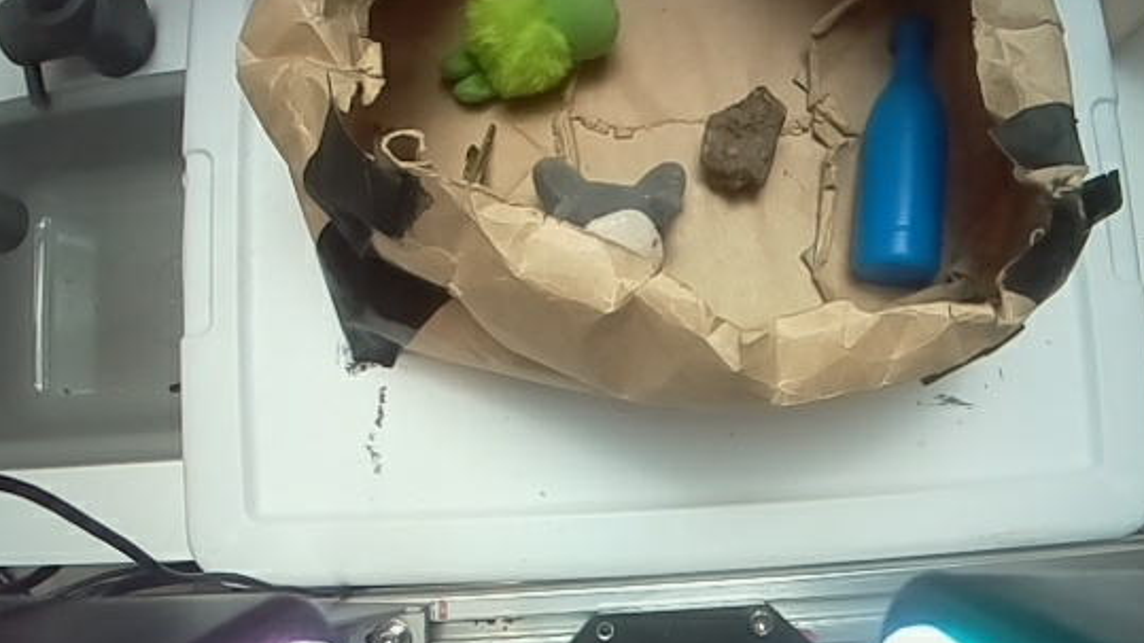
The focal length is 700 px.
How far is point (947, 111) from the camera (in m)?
0.277
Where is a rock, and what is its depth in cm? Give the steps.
Position in the image: (741, 141)
Edges: (725, 193), (754, 89)
Size in pixels = sqrt((754 - 725)**2 + (193 - 89)**2) = 108 px
Actual size ~ 4.1 cm
Depth = focal length * actual size / size in pixels = 700 * 4.1 / 108 = 26.6 cm
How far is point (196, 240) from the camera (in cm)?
29.6
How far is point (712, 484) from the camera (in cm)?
28.6
